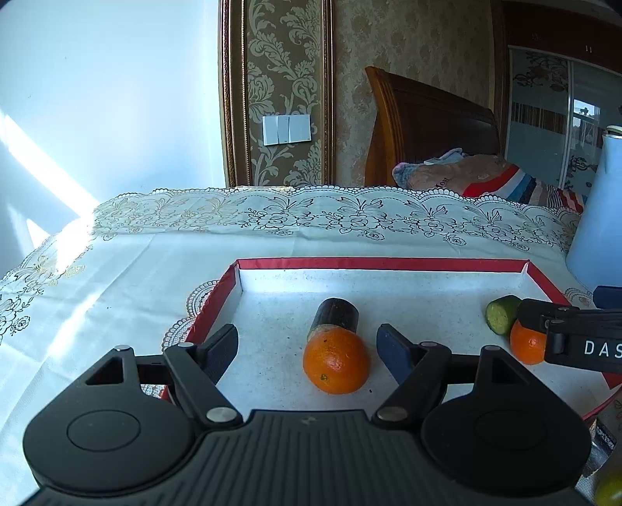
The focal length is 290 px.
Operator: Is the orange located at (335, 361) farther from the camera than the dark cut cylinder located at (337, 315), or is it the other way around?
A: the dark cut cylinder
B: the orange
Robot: A
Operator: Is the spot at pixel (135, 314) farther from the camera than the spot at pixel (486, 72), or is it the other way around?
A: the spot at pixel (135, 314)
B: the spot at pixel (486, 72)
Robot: B
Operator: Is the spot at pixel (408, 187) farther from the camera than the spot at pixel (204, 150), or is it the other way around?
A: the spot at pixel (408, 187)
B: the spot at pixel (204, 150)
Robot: A
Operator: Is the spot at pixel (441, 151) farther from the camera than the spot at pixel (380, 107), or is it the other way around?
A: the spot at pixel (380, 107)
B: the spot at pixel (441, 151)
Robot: B
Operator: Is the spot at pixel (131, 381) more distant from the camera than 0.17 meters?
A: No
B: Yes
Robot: A
